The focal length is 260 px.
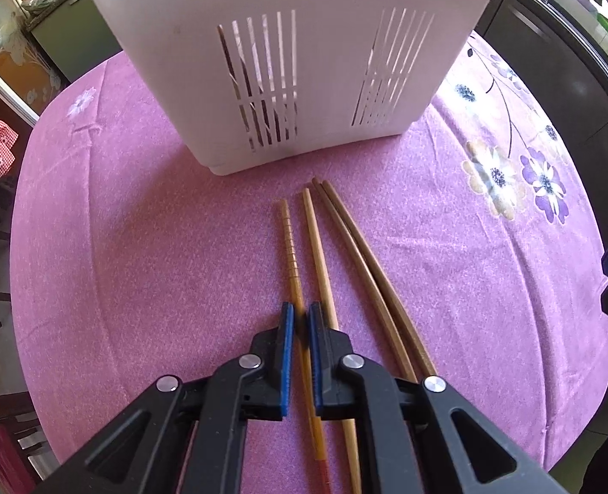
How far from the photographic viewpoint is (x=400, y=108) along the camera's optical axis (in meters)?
0.121

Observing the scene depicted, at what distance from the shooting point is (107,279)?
0.426 feet

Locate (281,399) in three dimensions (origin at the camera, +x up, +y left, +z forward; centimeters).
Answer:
(-4.5, 0.6, 6.7)

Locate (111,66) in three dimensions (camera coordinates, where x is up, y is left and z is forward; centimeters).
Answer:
(20.1, 21.2, 17.9)

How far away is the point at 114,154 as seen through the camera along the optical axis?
0.491 ft

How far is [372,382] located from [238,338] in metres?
0.078

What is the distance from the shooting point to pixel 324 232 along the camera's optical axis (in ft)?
0.452

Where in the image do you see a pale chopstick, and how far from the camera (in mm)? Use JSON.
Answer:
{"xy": [317, 245], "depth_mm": 134}

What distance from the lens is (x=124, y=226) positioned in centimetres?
13.8

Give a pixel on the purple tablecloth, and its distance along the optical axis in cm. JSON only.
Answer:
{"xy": [131, 223], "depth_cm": 13.8}

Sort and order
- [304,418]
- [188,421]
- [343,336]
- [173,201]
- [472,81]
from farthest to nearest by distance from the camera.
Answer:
[472,81]
[173,201]
[304,418]
[343,336]
[188,421]

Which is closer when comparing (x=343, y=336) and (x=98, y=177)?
(x=343, y=336)

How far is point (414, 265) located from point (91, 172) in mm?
234

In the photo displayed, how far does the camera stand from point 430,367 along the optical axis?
118mm

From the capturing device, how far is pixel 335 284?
13.2cm

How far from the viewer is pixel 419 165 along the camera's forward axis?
148mm

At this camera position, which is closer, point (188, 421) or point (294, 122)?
point (188, 421)

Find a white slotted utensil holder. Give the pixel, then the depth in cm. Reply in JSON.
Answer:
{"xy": [285, 52], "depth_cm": 7.0}

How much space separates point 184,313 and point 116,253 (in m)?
0.062

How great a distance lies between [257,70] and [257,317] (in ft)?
0.362
